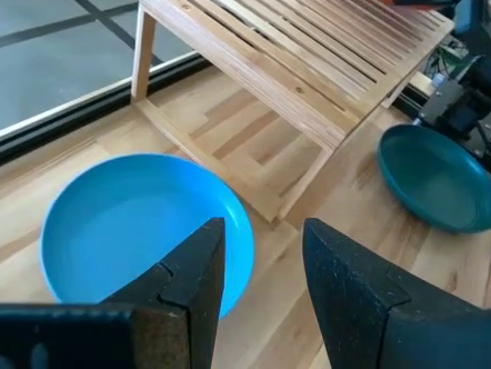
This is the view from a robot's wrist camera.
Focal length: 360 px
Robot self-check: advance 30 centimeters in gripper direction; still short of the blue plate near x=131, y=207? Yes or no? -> no
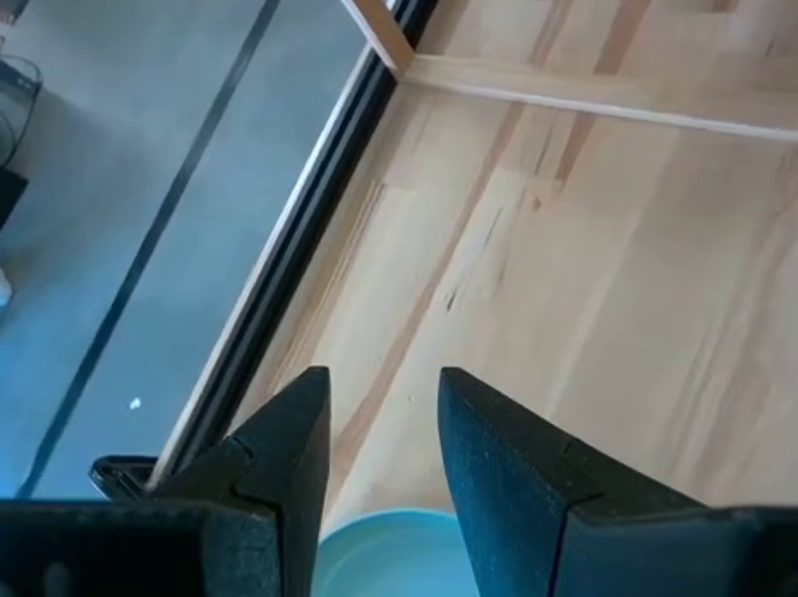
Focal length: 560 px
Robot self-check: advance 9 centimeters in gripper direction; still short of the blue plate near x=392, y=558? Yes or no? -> yes
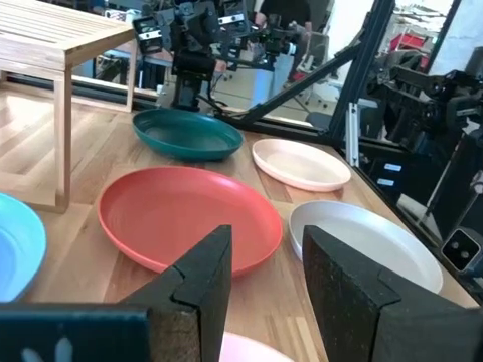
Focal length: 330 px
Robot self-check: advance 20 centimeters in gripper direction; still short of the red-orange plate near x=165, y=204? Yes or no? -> yes
